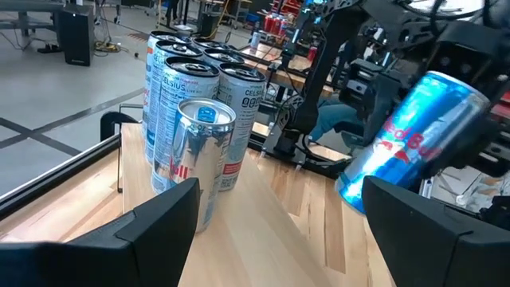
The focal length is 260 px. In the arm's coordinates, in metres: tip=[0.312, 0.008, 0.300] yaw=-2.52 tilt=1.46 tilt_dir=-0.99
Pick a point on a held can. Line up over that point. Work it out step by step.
Held can: at (406, 135)
Where the gripper would land: below the image
Error right in the image ≈ 0.121 m
Error up in the image ≈ 0.111 m
Image right, in the arm's axes = (cos(yaw), sin(yaw)) = (cos(-2.52), sin(-2.52)) = (-0.813, -0.582)
Image up, in the arm's axes = (-sin(yaw), cos(yaw)) = (0.582, -0.813)
Move = error right * image right + error up * image up = 0.121 * (-0.813, -0.582) + 0.111 * (0.582, -0.813) = (-0.034, -0.161) m
New position = tip + move = (0.312, 0.008) + (-0.034, -0.161) = (0.278, -0.153) m
Length of the move = sqrt((-0.034)^2 + (-0.161)^2) = 0.165 m
Lined up before the move (within 0.02 m)? 0.165 >= 0.02, so no
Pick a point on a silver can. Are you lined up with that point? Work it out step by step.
Silver can: at (203, 155)
Where the gripper would land: below the image
Error right in the image ≈ -0.042 m
Error up in the image ≈ 0.109 m
Image right, in the arm's axes = (cos(yaw), sin(yaw)) = (cos(-2.52), sin(-2.52)) = (-0.813, -0.582)
Image up, in the arm's axes = (-sin(yaw), cos(yaw)) = (0.582, -0.813)
Move = error right * image right + error up * image up = -0.042 * (-0.813, -0.582) + 0.109 * (0.582, -0.813) = (0.098, -0.064) m
New position = tip + move = (0.312, 0.008) + (0.098, -0.064) = (0.410, -0.056) m
Length of the move = sqrt(0.098^2 + (-0.064)^2) = 0.117 m
Lined up (within 0.02 m)? 0.117 >= 0.02, so no
